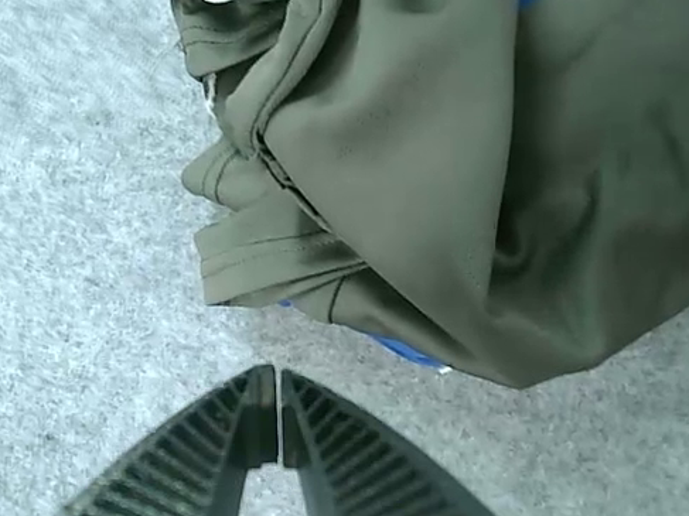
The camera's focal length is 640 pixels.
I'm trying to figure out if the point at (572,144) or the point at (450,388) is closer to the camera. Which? It's the point at (572,144).
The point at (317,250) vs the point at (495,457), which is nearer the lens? Should be the point at (317,250).
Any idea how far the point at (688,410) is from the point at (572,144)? About 11.8 centimeters, straight-line.
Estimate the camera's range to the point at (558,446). Roughly 25.9 centimeters.
